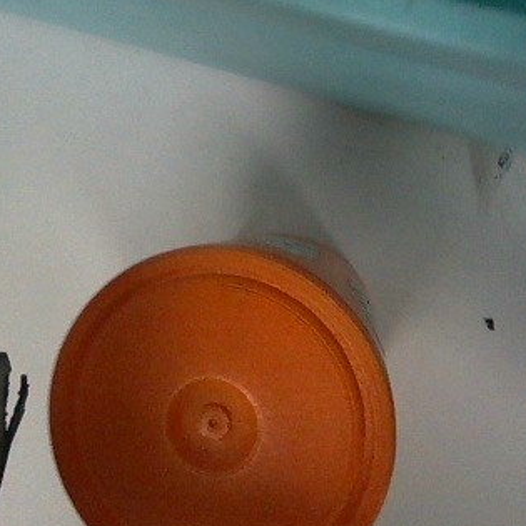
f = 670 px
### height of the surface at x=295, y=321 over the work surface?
It's 7.9 cm up.

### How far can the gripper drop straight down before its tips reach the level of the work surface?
The tips are 6.4 cm up.

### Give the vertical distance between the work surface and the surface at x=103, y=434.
Its height is 7.9 cm.

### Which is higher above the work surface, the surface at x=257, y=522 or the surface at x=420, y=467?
The surface at x=257, y=522 is higher.

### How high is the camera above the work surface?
The camera is at 16.4 cm.

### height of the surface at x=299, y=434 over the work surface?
It's 7.9 cm up.

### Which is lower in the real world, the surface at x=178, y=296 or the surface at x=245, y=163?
It's the surface at x=245, y=163.

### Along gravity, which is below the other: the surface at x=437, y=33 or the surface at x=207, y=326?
The surface at x=207, y=326 is lower.

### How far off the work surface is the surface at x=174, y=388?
Its height is 7.9 cm.

